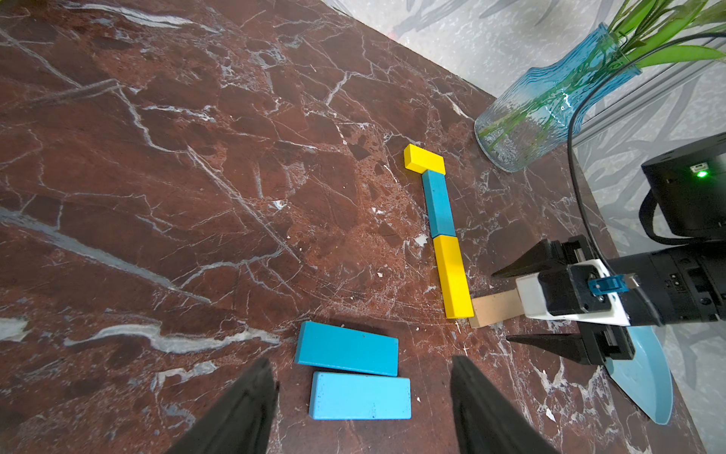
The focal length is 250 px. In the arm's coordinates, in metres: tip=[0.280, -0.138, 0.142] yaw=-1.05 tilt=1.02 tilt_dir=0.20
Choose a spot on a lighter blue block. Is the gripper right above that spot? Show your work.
Lighter blue block: pixel (349, 396)
Where the gripper would land: (285, 368)
Error right in the image ≈ 0.049 m
Error up in the image ≈ -0.019 m
Image right, in the arm's axes = (cos(yaw), sin(yaw)) = (cos(-1.05), sin(-1.05)) = (0.498, -0.867)
Image up, in the arm's axes = (-sin(yaw), cos(yaw)) = (0.867, 0.498)
Move = error right * image right + error up * image up = 0.049 * (0.498, -0.867) + (-0.019) * (0.867, 0.498) = (0.008, -0.052) m
Target = tip + move = (0.280, -0.138) + (0.008, -0.052) = (0.288, -0.190) m
Distance to move = sqrt(0.008^2 + (-0.052)^2) = 0.053 m
Lined up (within 0.02 m)? 0.053 >= 0.02, so no
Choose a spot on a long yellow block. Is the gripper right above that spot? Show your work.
Long yellow block: pixel (452, 275)
Where the gripper would land: (285, 368)
Error right in the image ≈ 0.178 m
Error up in the image ≈ 0.088 m
Image right, in the arm's axes = (cos(yaw), sin(yaw)) = (cos(-1.05), sin(-1.05)) = (0.498, -0.867)
Image up, in the arm's axes = (-sin(yaw), cos(yaw)) = (0.867, 0.498)
Move = error right * image right + error up * image up = 0.178 * (0.498, -0.867) + 0.088 * (0.867, 0.498) = (0.165, -0.111) m
Target = tip + move = (0.280, -0.138) + (0.165, -0.111) = (0.445, -0.249) m
Distance to move = sqrt(0.165^2 + (-0.111)^2) = 0.199 m
Lined up (within 0.02 m)? 0.199 >= 0.02, so no
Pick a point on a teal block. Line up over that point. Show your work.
Teal block: pixel (435, 180)
Where the gripper would land: (285, 368)
Error right in the image ≈ 0.171 m
Error up in the image ≈ 0.212 m
Image right, in the arm's axes = (cos(yaw), sin(yaw)) = (cos(-1.05), sin(-1.05)) = (0.498, -0.867)
Image up, in the arm's axes = (-sin(yaw), cos(yaw)) = (0.867, 0.498)
Move = error right * image right + error up * image up = 0.171 * (0.498, -0.867) + 0.212 * (0.867, 0.498) = (0.269, -0.043) m
Target = tip + move = (0.280, -0.138) + (0.269, -0.043) = (0.549, -0.181) m
Distance to move = sqrt(0.269^2 + (-0.043)^2) = 0.272 m
Already lined up (within 0.02 m)? 0.272 >= 0.02, so no
